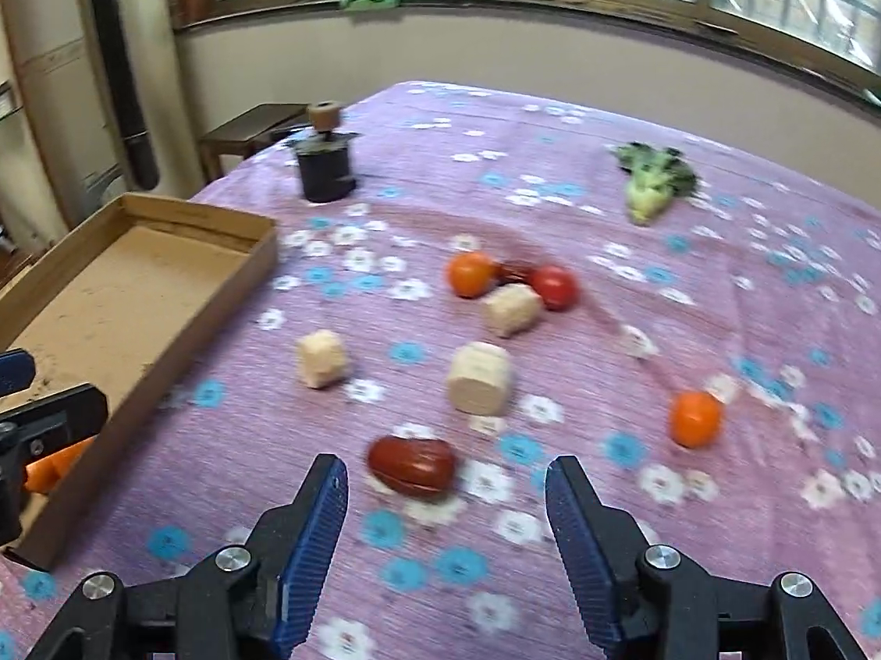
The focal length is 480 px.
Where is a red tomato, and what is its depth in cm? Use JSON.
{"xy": [554, 285], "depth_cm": 31.0}
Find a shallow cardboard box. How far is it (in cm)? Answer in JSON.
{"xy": [120, 306], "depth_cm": 32.2}
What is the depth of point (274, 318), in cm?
32.5
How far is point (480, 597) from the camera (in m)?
0.192
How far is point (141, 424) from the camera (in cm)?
25.0
